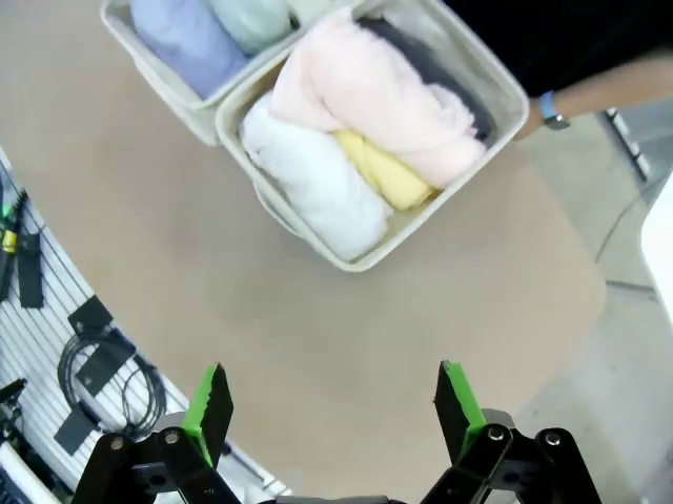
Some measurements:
[request] How far is the white roll located at (x=317, y=179) to the point at (x=425, y=324)?
1) 37 cm
2) 25 cm
[reply] 2
[request] Between the point at (x=593, y=348) and the point at (x=509, y=97), what's the distance?
1) 169 cm
2) 333 cm
[reply] 1
[request] What's the camera's distance to the white roll located at (x=317, y=179)?
1) 24 cm
2) 39 cm
[reply] 2
[request] How much distance separates the camera from the point at (x=593, y=348)?
1) 36 cm
2) 75 cm
3) 154 cm
4) 18 cm
[reply] 3
[request] At what distance from the camera does the point at (x=108, y=116) appear?
1) 46 cm
2) 73 cm
[reply] 1
